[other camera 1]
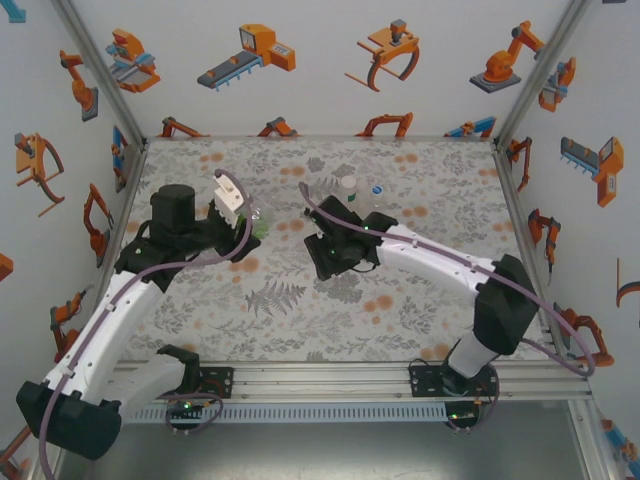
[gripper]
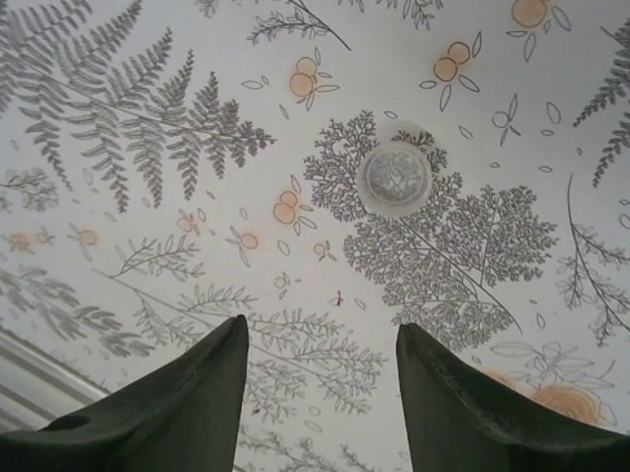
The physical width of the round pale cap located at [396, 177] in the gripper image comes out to 1.4 in.
